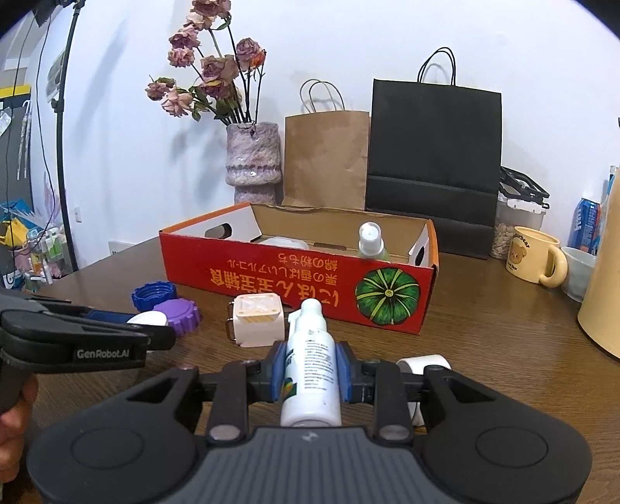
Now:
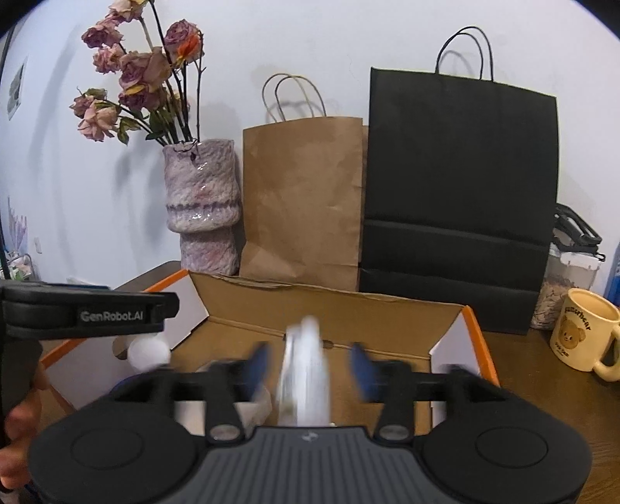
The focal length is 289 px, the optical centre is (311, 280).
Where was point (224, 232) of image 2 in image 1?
[269, 187]
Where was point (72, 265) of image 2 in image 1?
[114, 228]
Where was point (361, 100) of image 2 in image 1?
[366, 99]
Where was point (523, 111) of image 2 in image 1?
[474, 104]
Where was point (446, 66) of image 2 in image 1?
[430, 74]
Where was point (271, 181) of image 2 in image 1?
[305, 152]
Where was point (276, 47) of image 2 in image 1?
[309, 58]
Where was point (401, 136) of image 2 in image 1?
[391, 122]
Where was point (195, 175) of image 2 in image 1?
[252, 145]
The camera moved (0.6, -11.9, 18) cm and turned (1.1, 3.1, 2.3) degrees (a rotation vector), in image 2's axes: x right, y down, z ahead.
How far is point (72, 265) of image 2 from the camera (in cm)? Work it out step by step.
In image 1: (114, 228)
Lens distortion: too large to triangulate
Depth by eye ≈ 86.5 cm
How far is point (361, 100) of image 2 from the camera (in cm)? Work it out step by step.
In image 1: (366, 99)
Lens distortion: too large to triangulate
Depth by eye ≈ 38.9 cm
